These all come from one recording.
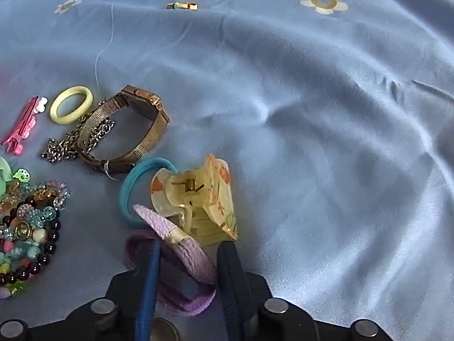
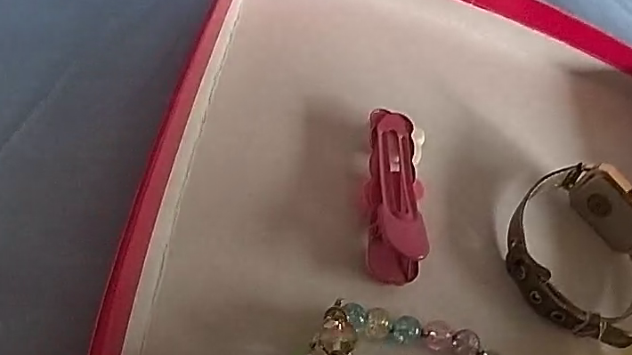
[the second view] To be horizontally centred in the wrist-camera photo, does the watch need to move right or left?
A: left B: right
A
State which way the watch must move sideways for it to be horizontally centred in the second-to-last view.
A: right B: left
A
